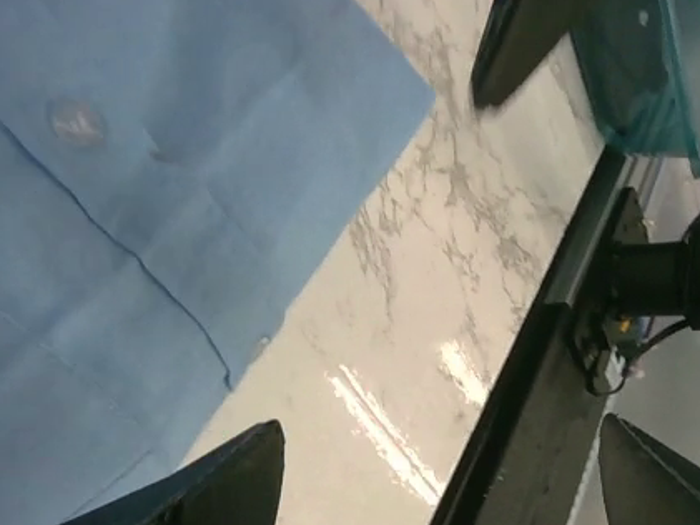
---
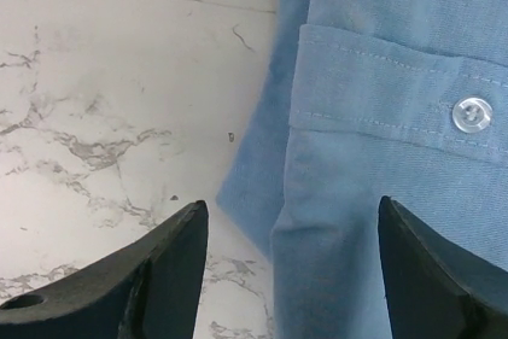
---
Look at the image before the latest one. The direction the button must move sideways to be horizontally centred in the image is right.
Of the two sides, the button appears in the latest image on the right.
